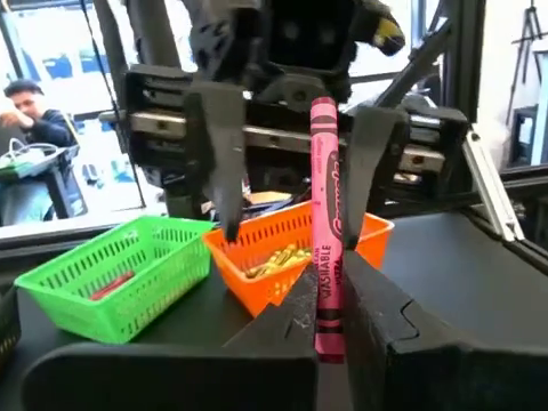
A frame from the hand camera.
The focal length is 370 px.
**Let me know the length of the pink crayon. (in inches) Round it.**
3 in

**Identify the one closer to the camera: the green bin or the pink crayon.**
the pink crayon

